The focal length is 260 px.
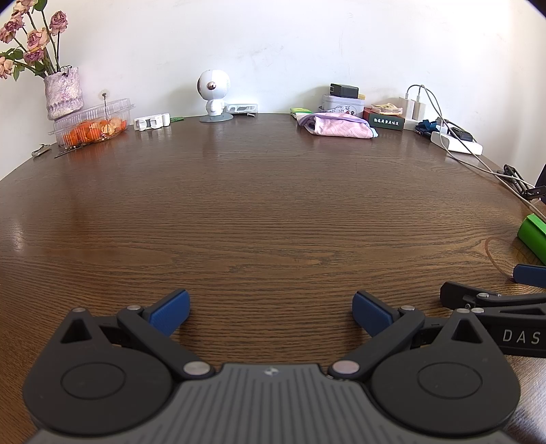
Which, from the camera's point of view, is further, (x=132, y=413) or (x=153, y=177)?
(x=153, y=177)

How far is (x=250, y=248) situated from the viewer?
197 millimetres

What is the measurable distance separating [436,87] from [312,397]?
84.7 centimetres

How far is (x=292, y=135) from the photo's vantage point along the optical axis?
45.5 cm

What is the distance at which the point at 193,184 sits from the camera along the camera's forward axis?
0.284 meters

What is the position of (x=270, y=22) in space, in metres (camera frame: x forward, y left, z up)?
(0.493, 0.006, 0.537)

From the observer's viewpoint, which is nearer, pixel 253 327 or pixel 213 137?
pixel 253 327

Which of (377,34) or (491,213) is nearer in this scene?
(491,213)

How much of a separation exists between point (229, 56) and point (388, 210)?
22.87 inches

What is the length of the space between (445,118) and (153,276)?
0.866 metres

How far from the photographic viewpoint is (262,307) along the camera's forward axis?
0.153m

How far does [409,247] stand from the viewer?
7.86 inches

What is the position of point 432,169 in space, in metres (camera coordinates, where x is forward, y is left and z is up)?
(0.354, -0.264, 0.102)

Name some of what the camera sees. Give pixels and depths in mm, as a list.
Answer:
- table (259, 211): 239 mm

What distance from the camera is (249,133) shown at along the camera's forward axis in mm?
463

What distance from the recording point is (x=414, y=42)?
19.20 inches

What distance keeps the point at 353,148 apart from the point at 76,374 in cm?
44.6

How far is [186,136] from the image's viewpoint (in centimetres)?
46.3
